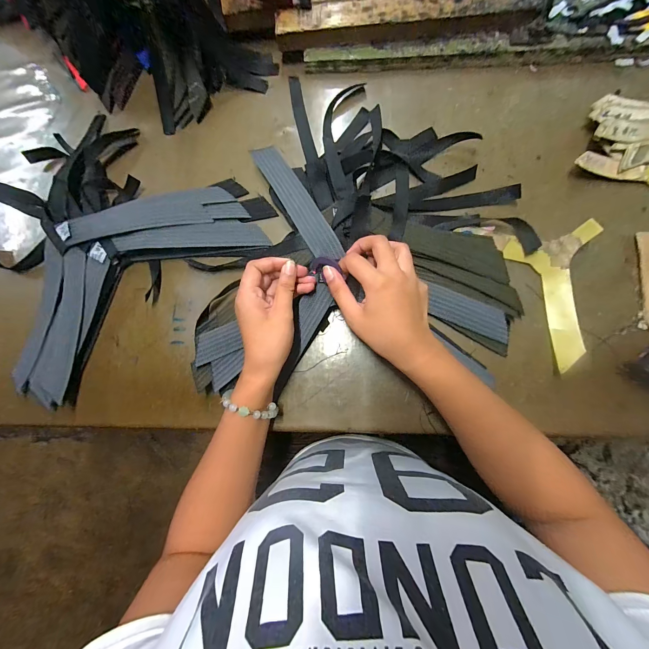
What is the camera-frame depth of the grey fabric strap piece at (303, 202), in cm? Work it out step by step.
Opposite edges: (262, 148), (333, 258)
Physical size parallel to the image plane ≈ 15.6 cm
Apparent size = √((333 - 262)² + (258 - 148)²) = 131 px
Focal length ≈ 280 px
Distance = focal length · physical size / apparent size = 280 · 15.6 / 131 = 33.3 cm
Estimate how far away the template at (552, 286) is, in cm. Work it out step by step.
Opposite edges: (562, 236), (561, 374)
Physical size parallel to the image plane ≈ 15.1 cm
Apparent size = √((562 - 561)² + (374 - 236)²) = 138 px
Distance = focal length · physical size / apparent size = 280 · 15.1 / 138 = 30.6 cm
